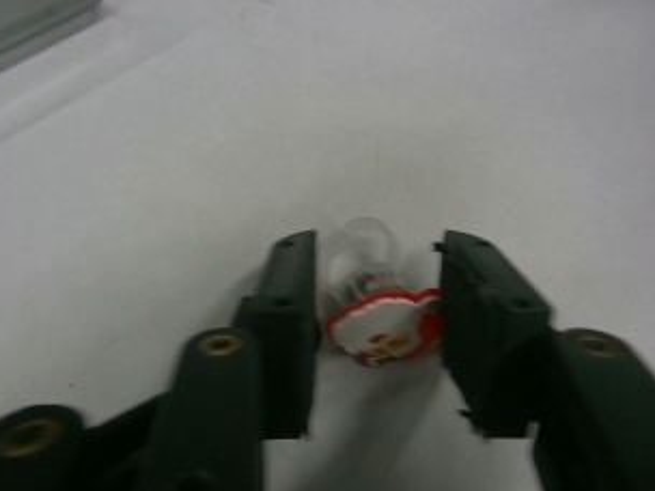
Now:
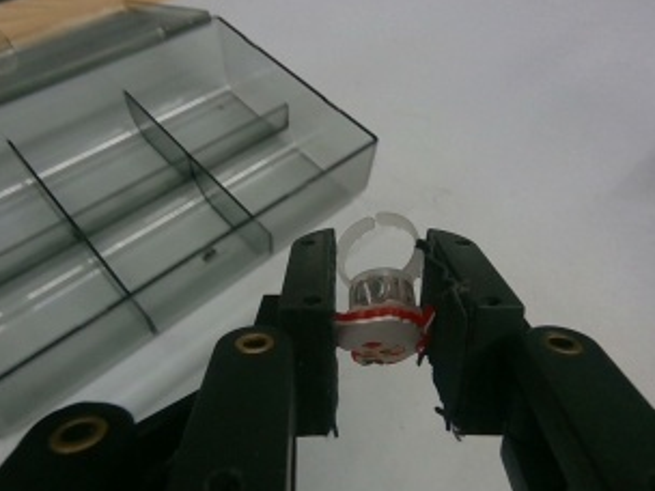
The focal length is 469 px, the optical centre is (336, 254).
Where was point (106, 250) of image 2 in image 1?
out of view
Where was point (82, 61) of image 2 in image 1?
out of view
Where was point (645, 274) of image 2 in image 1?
[589, 122]
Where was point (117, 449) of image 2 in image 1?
on the gripper
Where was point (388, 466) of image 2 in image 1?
hidden
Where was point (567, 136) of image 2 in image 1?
out of view
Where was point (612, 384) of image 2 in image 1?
on the gripper
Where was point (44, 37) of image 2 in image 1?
out of view
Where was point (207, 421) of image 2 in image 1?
on the gripper
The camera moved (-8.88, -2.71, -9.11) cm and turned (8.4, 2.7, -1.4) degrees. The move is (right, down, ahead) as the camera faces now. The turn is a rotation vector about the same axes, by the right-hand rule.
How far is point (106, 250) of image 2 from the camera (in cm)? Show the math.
Match in image 1: out of view, so can't triangulate
Estimated depth ≈ 21.5 cm
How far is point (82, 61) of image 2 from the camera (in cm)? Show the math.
Match in image 1: out of view, so can't triangulate
Estimated depth ≈ 22.5 cm
